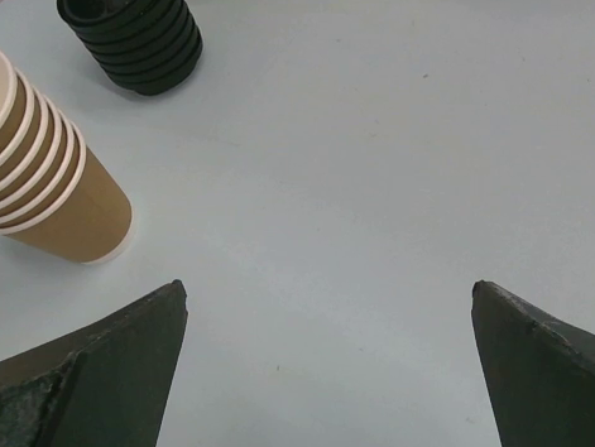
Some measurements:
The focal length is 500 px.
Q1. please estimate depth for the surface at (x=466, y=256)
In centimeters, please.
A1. 32.9cm.

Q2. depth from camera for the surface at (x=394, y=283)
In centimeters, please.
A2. 33.1cm.

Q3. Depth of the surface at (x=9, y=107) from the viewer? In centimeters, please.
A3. 25.9cm.

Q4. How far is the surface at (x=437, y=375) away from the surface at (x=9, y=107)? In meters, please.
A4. 0.281m.

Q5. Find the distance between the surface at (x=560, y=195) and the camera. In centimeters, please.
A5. 33.4cm.

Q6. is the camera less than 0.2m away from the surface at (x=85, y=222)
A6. No.

